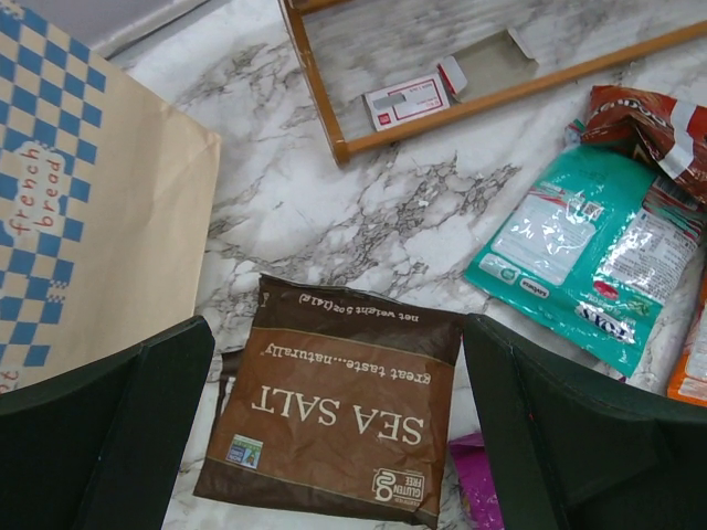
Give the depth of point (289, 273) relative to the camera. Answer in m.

About 0.369 m.

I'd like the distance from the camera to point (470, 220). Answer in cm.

Somewhere near 36.9 cm.

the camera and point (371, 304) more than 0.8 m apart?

Nope.

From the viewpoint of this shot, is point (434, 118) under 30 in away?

Yep.

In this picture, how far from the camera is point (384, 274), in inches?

It's roughly 14.3 in from the lens.

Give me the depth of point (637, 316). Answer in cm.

Point (637, 316) sits about 30.6 cm away.

